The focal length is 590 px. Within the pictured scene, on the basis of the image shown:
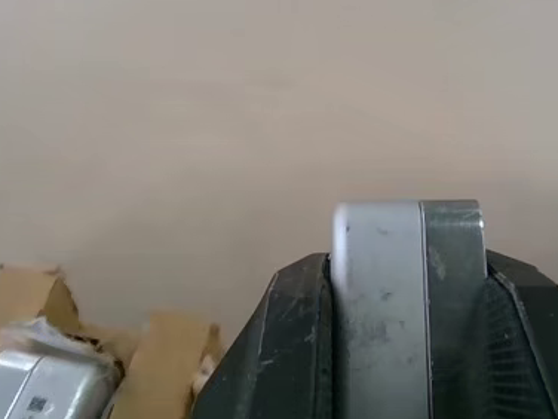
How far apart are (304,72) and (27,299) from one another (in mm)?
178

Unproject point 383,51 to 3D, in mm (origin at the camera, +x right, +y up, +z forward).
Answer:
(57, 85, 313)

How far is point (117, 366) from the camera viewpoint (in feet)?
0.519

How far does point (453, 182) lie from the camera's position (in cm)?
25.6

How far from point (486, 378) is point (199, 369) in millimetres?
102

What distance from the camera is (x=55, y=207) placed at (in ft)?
0.761

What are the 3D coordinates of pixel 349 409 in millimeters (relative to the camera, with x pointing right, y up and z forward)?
(9, -26, 75)

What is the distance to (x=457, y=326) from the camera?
7.8 cm

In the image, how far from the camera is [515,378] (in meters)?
0.065

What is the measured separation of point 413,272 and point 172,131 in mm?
194

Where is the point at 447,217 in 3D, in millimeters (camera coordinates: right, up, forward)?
(25, -1, 86)

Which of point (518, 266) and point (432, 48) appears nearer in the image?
point (518, 266)

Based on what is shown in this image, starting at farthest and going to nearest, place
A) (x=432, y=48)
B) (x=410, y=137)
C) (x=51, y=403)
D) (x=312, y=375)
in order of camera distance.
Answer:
(x=432, y=48)
(x=410, y=137)
(x=51, y=403)
(x=312, y=375)

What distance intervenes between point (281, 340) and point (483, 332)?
0.094 ft

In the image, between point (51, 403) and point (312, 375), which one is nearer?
point (312, 375)

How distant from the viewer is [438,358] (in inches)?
3.01

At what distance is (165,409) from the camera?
155 millimetres

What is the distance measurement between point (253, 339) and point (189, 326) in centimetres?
9.9

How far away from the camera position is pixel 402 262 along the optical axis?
0.083 metres

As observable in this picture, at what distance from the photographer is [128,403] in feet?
0.508

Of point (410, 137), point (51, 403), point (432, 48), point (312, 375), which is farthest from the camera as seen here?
point (432, 48)

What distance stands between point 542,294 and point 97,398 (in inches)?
4.56
